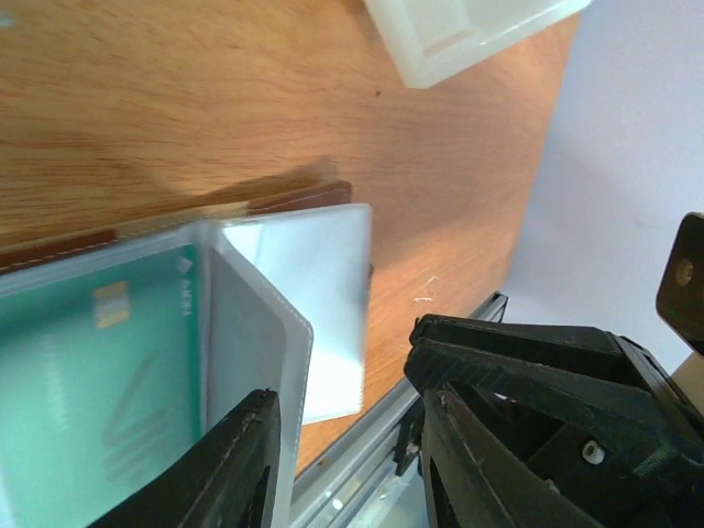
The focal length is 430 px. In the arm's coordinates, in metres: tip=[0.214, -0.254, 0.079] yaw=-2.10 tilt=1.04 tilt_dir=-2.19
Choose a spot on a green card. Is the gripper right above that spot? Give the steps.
Green card: at (99, 374)
Spot straight below the gripper: (289, 383)
Error right in the image ≈ -0.021 m
Error up in the image ≈ -0.001 m
Image right, in the arm's axes = (cos(yaw), sin(yaw)) = (cos(-2.10), sin(-2.10)) = (-0.505, -0.863)
Image up, in the arm's axes = (-sin(yaw), cos(yaw)) = (0.863, -0.505)
Move = error right · image right + error up · image up = -0.021 · (-0.505, -0.863) + (-0.001) · (0.863, -0.505) = (0.010, 0.019) m
Goal = tip + move = (0.214, -0.254) + (0.010, 0.019) = (0.224, -0.235) m
Length of the move = √(0.010² + 0.019²) = 0.021 m
Lined up (within 0.02 m)? 0.021 ≥ 0.02, so no
